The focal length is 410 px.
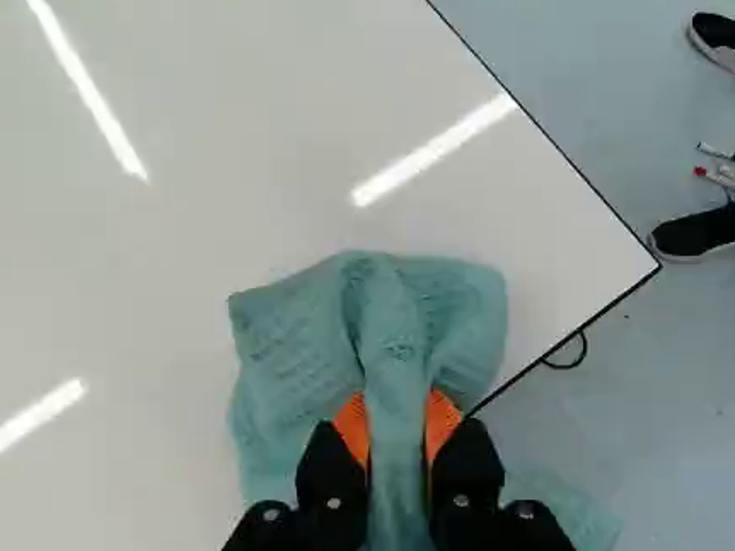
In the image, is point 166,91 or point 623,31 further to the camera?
point 623,31

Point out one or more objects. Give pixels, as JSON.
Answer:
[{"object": "green towel", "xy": [423, 295]}]

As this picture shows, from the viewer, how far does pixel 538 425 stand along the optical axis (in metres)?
0.93

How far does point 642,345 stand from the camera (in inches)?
38.11

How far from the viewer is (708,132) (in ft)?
3.75

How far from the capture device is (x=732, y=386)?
921 millimetres

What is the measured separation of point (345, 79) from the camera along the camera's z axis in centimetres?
29.2

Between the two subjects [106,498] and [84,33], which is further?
[84,33]

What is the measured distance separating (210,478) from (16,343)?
14.6cm

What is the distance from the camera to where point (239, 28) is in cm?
31.0

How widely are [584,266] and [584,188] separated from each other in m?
0.05

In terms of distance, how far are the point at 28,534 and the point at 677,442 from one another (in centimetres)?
119.0

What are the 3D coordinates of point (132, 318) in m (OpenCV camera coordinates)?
(-0.141, 0.027, 0.254)

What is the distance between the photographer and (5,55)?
31.8 centimetres

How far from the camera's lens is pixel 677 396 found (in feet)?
3.03

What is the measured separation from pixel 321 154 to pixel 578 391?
93.7cm

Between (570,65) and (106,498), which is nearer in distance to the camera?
(106,498)

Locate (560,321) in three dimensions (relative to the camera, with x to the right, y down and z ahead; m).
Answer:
(0.114, 0.027, 0.233)
